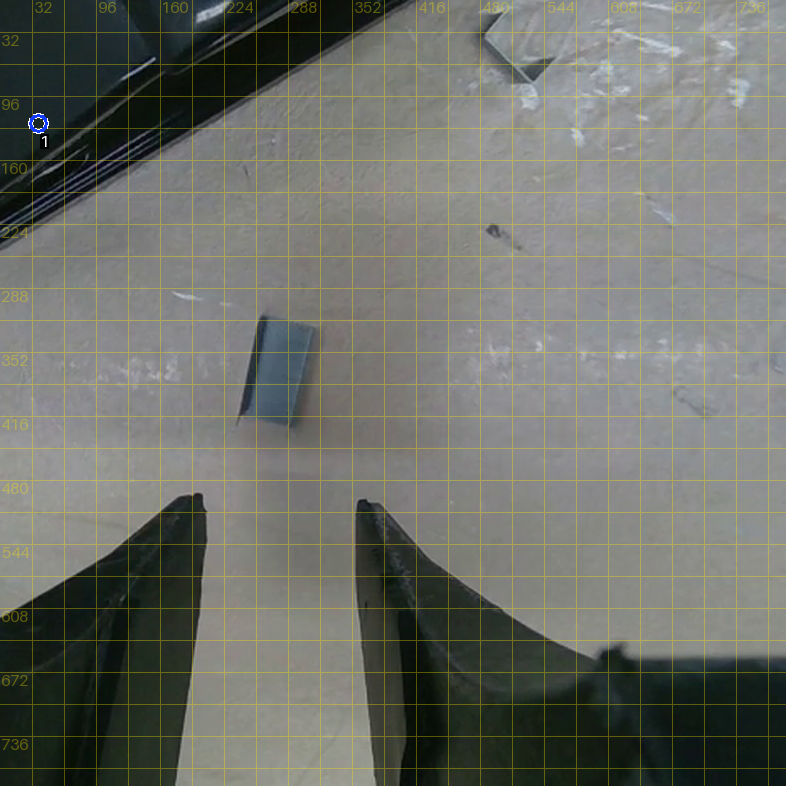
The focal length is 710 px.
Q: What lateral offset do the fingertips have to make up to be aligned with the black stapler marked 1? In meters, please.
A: Something like 0.033 m to the left.
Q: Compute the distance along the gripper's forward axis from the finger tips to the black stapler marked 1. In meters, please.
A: Roughly 0.019 m.
